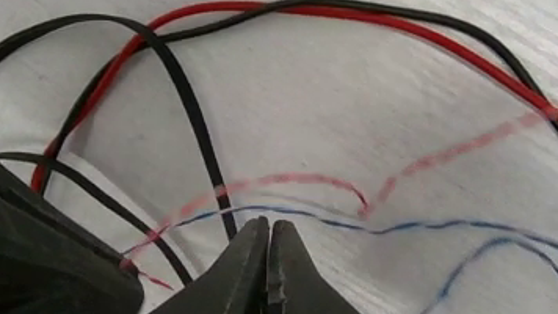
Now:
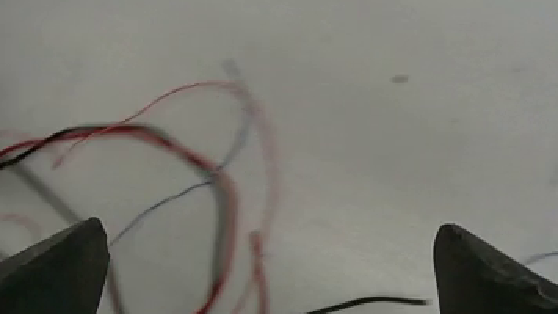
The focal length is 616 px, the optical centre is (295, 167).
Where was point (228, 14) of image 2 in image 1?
out of view
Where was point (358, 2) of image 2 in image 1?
out of view
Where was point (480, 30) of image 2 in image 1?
out of view
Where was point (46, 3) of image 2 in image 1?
out of view
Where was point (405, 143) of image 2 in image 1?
out of view
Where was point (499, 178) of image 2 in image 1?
out of view
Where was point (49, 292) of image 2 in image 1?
on the gripper
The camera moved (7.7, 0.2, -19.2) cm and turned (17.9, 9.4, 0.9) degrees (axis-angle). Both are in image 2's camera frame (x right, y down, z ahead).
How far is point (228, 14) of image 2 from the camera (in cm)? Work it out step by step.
Same point in image 1: out of view, so can't triangulate
Estimated depth ≈ 42.1 cm
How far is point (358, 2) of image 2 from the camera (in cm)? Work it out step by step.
Same point in image 1: out of view, so can't triangulate
Estimated depth ≈ 41.0 cm
